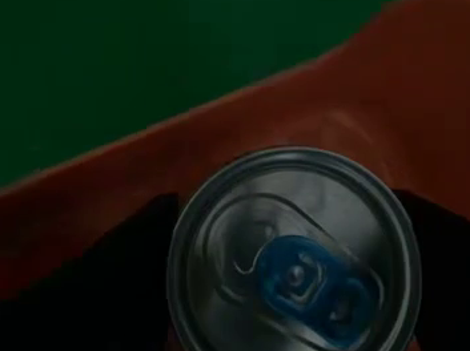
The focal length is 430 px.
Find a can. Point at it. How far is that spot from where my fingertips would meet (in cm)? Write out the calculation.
Where the fingertips would meet: at (274, 213), depth ≈ 11.0 cm
Can: at (294, 265), depth ≈ 8.6 cm
Forward = object depth - fingertip depth = 8.6 - 11.0 = -2.4 cm
Right of the fingertips ≈ 0.2 cm
Down from the fingertips ≈ 0.6 cm
Distance = √(forward² + right² + down²) = √((-2.4)² + 0.2² + 0.6²) = 2.5 cm
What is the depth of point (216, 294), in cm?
8.6
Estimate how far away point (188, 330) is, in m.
0.084
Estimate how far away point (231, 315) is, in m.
0.086
